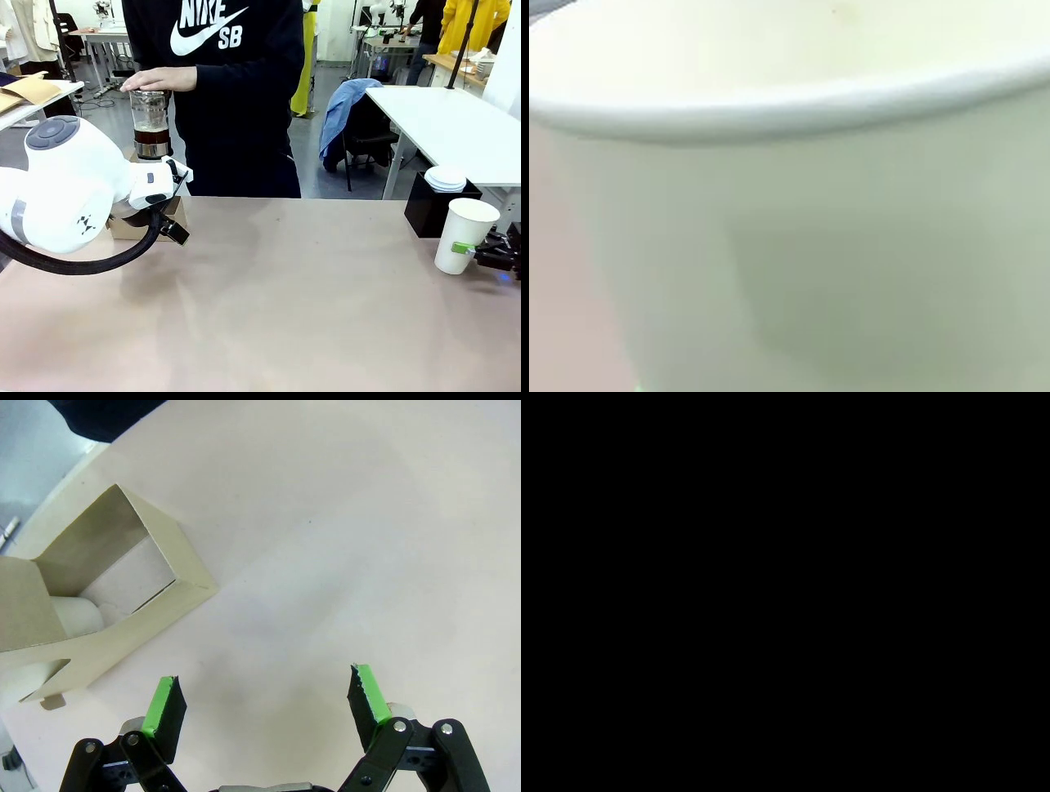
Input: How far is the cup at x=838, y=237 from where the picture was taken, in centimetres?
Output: 6.8 cm
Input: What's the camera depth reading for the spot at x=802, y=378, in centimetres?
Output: 7.9 cm
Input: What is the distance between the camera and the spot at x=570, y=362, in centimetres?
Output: 30.0 cm
